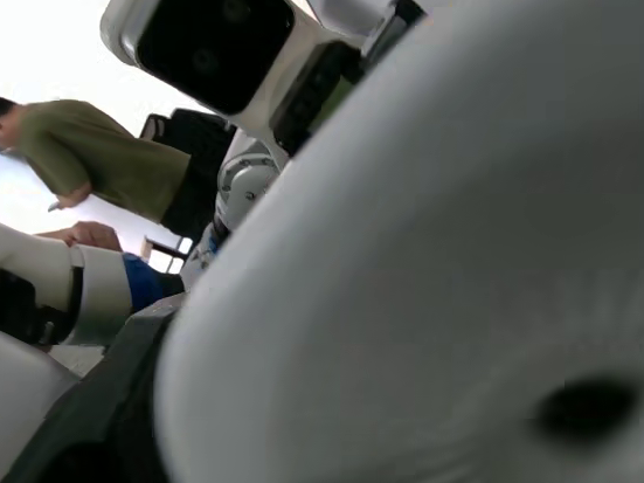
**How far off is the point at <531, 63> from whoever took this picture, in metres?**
The camera is 0.048 metres from the point at <531, 63>.

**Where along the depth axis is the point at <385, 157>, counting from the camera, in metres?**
Somewhere near 0.053 metres.

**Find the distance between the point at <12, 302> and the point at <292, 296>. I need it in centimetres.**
It's about 27.2 centimetres.

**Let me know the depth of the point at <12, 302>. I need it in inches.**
Around 10.3 inches.

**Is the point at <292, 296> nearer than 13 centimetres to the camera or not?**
Yes

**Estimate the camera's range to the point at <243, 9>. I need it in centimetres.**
It's about 13.4 centimetres away.

